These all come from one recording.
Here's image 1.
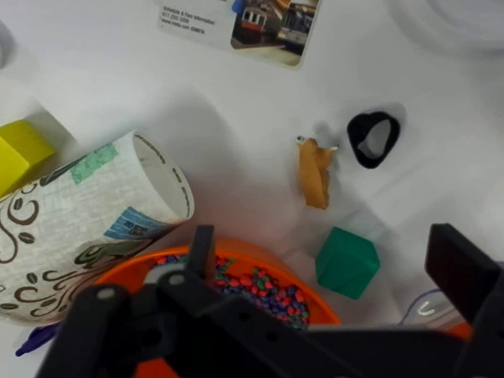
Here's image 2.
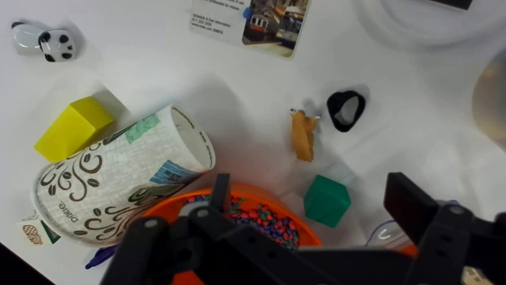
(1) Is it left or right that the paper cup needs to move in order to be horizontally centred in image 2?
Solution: right
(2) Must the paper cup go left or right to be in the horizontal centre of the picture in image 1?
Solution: right
